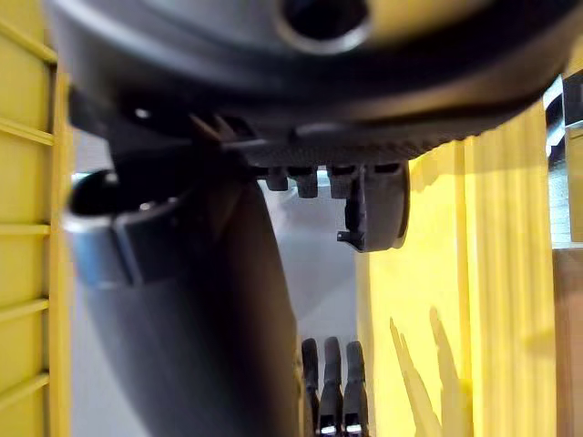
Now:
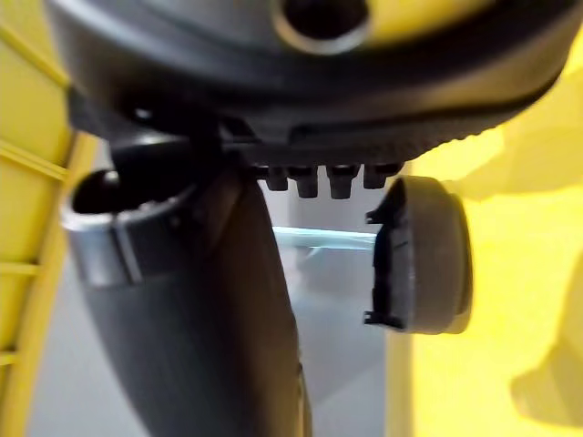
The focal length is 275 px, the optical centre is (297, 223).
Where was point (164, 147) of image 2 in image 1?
on the gripper
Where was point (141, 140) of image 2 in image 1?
moved
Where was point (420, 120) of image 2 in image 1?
on the gripper
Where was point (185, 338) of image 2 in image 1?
on the gripper
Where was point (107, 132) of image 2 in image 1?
on the gripper
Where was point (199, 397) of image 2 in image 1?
on the gripper
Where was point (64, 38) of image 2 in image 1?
on the gripper
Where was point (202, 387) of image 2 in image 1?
on the gripper
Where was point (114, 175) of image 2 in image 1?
on the gripper
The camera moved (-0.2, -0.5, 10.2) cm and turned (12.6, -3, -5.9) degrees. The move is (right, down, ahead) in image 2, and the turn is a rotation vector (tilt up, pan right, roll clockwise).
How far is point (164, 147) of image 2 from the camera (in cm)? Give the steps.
Match in image 1: it moves with the camera, so can't triangulate
Estimated depth ≈ 5.6 cm
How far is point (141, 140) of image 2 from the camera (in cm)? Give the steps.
Match in image 1: it moved, so can't triangulate
Estimated depth ≈ 5.6 cm
